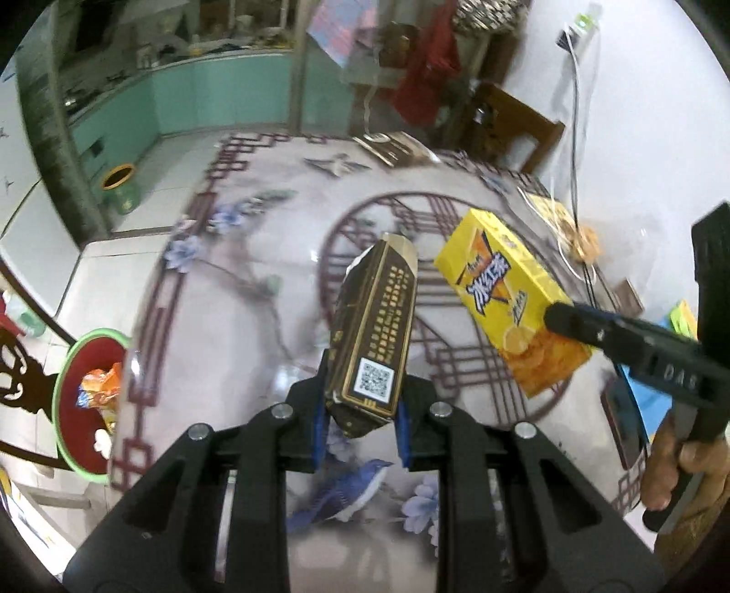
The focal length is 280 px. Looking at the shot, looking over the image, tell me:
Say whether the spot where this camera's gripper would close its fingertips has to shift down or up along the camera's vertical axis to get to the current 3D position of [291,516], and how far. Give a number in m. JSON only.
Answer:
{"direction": "down", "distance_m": 0.176}

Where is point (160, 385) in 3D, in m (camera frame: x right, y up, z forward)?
(-0.218, -0.107, 0.230)

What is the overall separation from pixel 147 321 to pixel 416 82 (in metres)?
1.04

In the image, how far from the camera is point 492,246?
17.3 centimetres

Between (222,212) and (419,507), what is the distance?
47.0 cm

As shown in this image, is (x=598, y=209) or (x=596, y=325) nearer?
(x=596, y=325)

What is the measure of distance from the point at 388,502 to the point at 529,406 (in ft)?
0.69

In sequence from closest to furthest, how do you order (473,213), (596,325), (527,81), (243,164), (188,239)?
(596,325) → (473,213) → (188,239) → (243,164) → (527,81)

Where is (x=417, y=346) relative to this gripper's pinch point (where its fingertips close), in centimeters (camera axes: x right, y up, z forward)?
(6.3, -3.5, 18.6)

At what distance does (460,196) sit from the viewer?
0.53 metres

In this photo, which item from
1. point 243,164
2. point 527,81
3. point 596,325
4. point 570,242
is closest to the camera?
point 596,325

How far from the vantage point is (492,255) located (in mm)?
174

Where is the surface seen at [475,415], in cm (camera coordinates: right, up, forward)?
(12.7, -14.6, 27.5)

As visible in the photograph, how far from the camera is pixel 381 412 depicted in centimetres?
8.0

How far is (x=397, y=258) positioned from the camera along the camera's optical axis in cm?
12.2

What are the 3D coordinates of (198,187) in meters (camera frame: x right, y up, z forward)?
(-0.297, 0.178, 0.420)

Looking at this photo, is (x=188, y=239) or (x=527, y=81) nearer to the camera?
(x=188, y=239)

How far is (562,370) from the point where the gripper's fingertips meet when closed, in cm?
12.4

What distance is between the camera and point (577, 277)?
0.46 meters

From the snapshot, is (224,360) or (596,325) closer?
(596,325)

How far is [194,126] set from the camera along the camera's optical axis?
76.73 inches

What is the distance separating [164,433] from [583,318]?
1.171 ft

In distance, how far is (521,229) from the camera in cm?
51.2

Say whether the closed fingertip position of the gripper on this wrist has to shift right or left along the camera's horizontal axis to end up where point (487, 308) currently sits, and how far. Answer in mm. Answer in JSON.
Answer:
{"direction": "right", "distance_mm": 86}

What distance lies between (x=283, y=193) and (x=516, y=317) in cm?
40.3

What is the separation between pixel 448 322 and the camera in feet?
1.13

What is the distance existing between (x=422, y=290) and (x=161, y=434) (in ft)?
1.18
